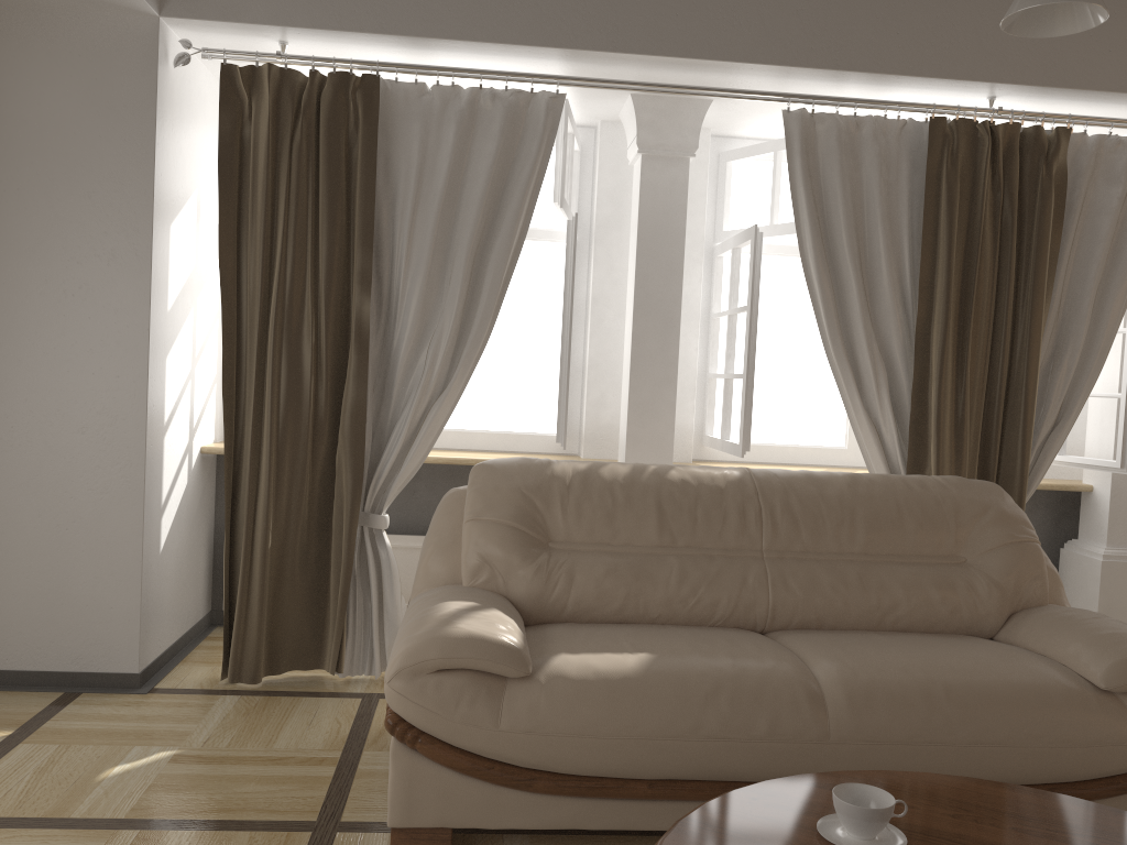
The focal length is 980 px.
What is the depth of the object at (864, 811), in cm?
168.8
